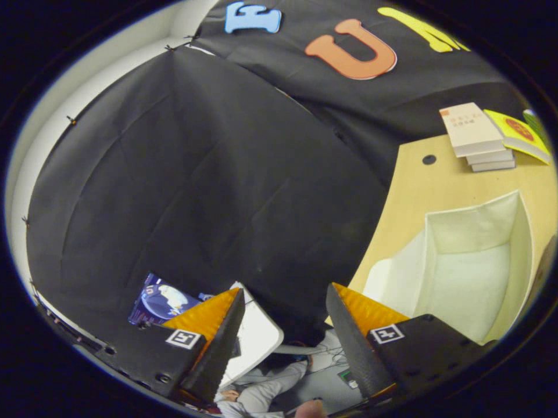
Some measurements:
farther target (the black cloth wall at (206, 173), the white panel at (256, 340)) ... black cloth wall
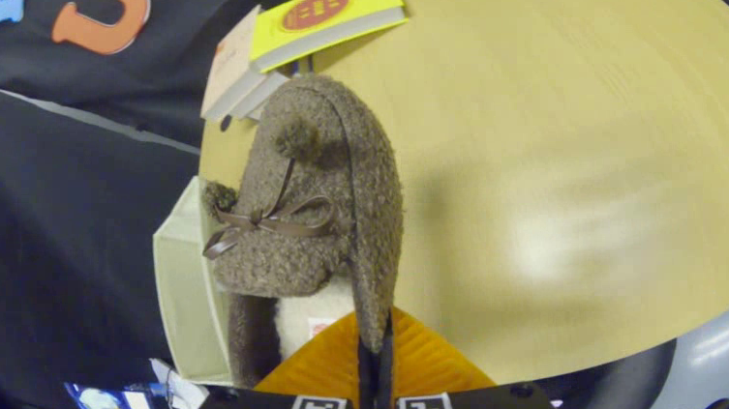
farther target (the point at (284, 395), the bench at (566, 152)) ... bench at (566, 152)
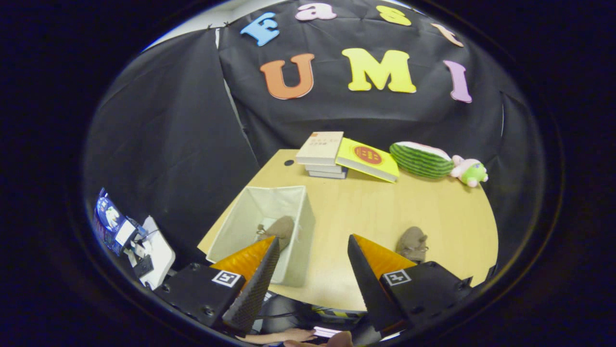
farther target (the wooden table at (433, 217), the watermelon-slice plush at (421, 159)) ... watermelon-slice plush
